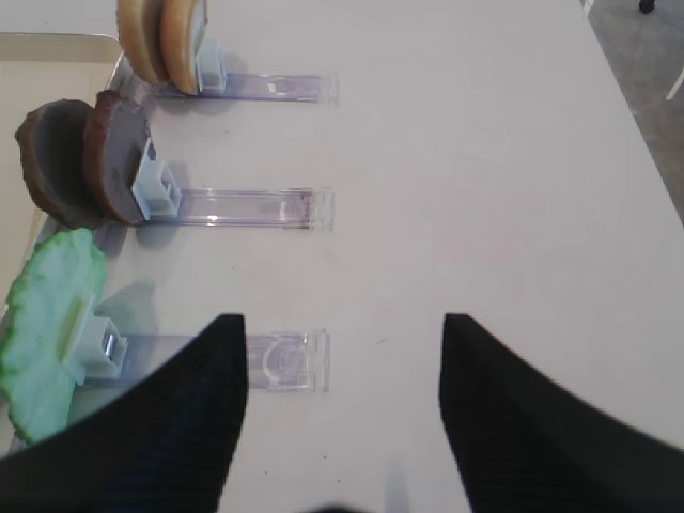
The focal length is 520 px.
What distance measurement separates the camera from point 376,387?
0.325 metres

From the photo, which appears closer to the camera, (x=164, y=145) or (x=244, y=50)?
(x=164, y=145)

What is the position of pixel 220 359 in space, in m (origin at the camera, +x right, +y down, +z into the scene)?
(-0.023, 0.022, 0.098)

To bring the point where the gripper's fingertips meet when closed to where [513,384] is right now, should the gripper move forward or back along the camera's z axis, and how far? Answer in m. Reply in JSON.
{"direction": "back", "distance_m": 0.037}

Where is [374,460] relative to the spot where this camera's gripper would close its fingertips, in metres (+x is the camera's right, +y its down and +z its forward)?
(0.017, 0.101, 0.177)

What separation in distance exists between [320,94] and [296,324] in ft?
0.794

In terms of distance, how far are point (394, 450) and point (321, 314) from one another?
9.8cm

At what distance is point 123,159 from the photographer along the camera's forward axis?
35.1cm

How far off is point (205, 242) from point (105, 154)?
0.314ft

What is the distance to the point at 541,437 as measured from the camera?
70mm

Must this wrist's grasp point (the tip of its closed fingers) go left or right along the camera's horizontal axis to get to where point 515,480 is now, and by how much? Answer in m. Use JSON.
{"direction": "right", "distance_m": 0.025}

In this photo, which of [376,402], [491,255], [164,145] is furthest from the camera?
[164,145]

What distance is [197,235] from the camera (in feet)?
1.285

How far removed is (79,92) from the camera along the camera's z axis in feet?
1.593

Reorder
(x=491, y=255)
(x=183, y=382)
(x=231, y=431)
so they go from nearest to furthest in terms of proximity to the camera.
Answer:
(x=183, y=382)
(x=231, y=431)
(x=491, y=255)

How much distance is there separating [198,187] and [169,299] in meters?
0.104

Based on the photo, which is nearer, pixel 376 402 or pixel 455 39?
pixel 376 402

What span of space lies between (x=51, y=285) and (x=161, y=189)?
0.126m

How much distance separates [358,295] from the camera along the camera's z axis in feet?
1.196

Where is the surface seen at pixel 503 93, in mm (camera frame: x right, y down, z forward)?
(152, -140, 501)

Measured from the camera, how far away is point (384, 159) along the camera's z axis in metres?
0.445

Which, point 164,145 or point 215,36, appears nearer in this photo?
point 164,145

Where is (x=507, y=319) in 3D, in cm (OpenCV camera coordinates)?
(11.1, 5.4, 35.7)

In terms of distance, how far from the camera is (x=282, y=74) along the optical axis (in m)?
0.510

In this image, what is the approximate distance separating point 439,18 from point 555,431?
579 mm

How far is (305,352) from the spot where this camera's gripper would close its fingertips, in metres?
0.222

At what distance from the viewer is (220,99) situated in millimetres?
485
